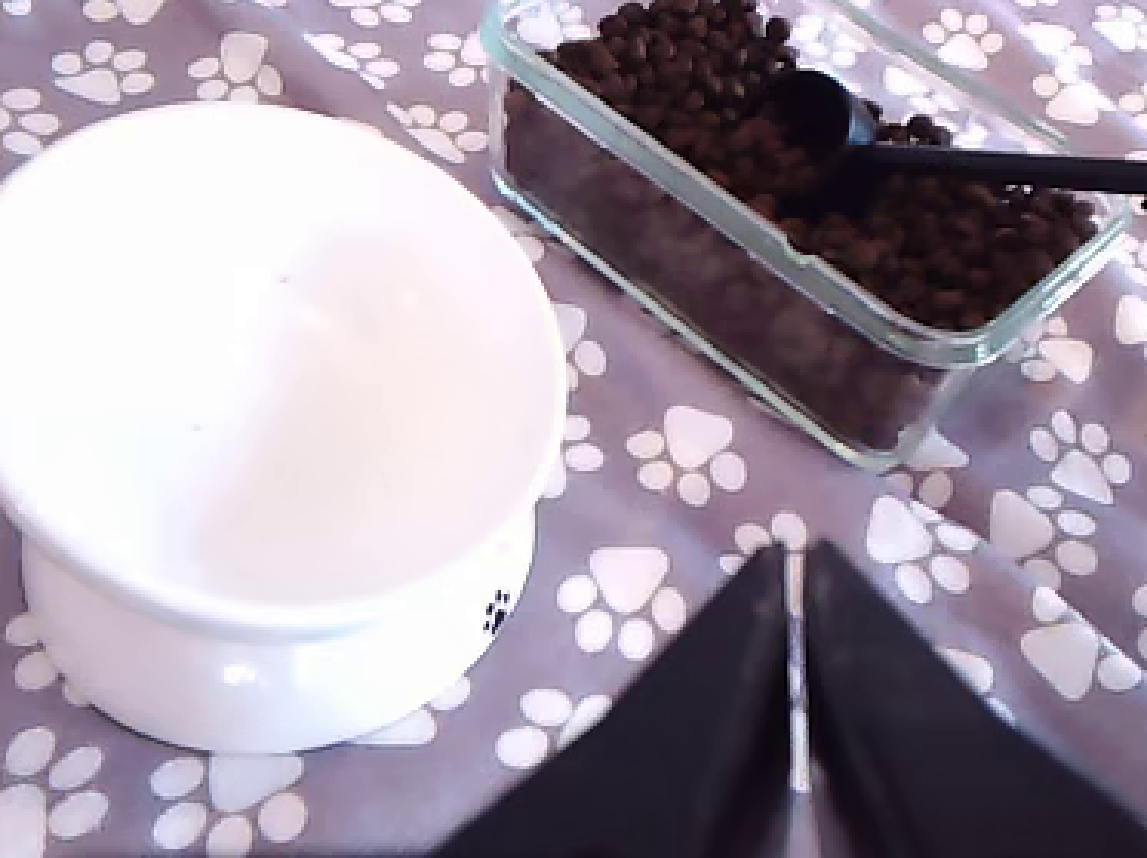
Prompt: Give your best guess for how wide the food bowl seen at (x=250, y=361) is. Give it in m.
Response: 0.125 m.

Prompt: distance camera the spoon seen at (x=927, y=155)
Give it in m.
Response: 0.426 m.

